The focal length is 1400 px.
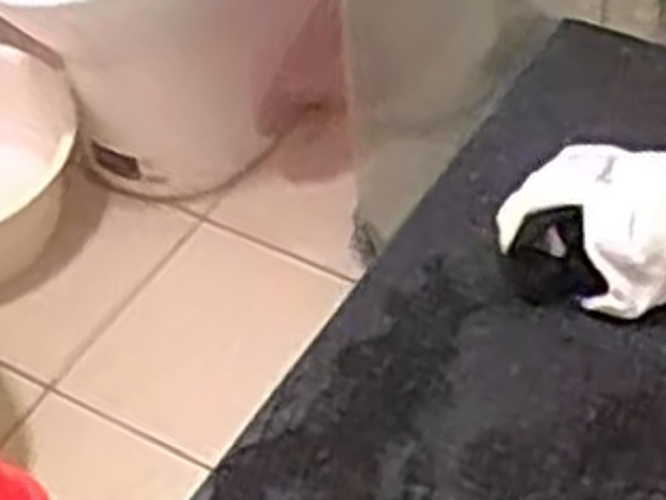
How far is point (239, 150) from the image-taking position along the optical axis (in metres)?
1.741

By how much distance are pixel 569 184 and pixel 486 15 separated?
59.46 inches

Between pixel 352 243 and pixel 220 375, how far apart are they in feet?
0.858

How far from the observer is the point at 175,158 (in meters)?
1.748

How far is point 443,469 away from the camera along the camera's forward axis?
534mm

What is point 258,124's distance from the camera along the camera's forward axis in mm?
1725

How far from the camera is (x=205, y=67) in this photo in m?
1.715

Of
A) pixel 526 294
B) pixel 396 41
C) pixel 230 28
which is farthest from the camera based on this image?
pixel 396 41

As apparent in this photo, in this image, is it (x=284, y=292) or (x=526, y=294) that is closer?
(x=526, y=294)

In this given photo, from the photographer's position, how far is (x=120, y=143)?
5.764ft

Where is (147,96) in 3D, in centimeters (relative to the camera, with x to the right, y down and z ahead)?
(-22.7, -18.8, 171.8)

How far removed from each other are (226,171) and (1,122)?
0.295 meters

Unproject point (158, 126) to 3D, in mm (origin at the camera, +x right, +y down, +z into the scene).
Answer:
(-217, -154, 1740)

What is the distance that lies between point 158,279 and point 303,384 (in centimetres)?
126.8

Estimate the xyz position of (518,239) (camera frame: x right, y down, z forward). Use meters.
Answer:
(0.080, -0.005, 0.599)

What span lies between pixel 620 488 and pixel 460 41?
1.669 meters

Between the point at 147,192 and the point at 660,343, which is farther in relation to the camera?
the point at 147,192

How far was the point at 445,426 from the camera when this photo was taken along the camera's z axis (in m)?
0.547

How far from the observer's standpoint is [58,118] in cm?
175.7

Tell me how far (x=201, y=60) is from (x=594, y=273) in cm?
119.2

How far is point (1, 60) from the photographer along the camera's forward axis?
1.735m

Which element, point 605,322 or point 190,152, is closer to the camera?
point 605,322

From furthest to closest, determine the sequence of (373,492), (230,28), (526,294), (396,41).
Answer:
(396,41) → (230,28) → (526,294) → (373,492)
